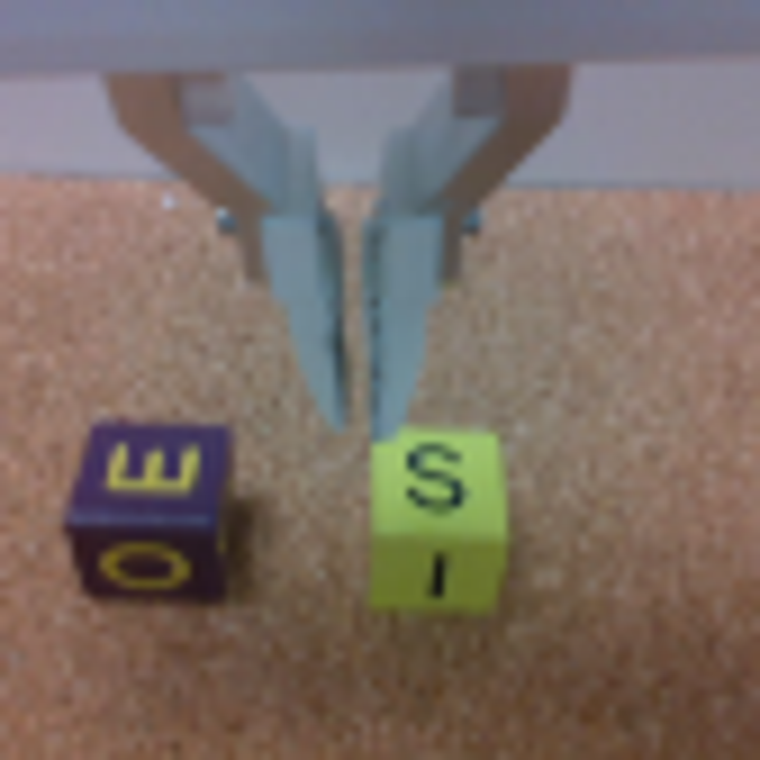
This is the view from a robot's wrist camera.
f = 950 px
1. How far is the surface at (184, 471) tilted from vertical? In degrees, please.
89 deg.
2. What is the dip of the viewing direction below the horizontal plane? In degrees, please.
46 deg.
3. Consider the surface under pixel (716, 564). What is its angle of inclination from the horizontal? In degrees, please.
0 deg.
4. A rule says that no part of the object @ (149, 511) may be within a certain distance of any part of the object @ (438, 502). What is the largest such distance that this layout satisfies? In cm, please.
3.5 centimetres.
